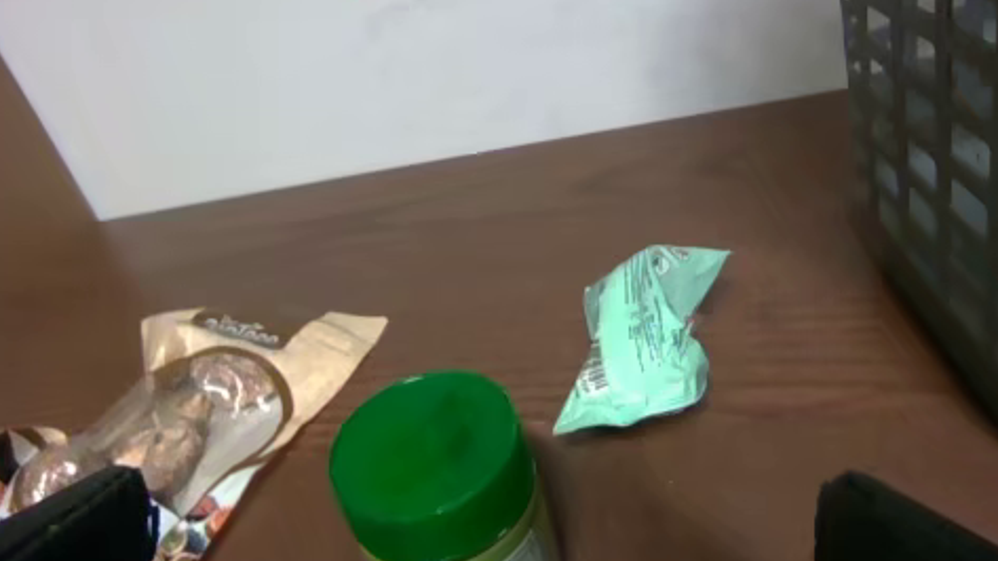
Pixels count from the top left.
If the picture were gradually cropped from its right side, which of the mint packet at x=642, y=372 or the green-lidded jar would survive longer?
the green-lidded jar
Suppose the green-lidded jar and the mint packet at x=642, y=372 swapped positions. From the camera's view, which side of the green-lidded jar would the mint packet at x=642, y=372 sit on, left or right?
left
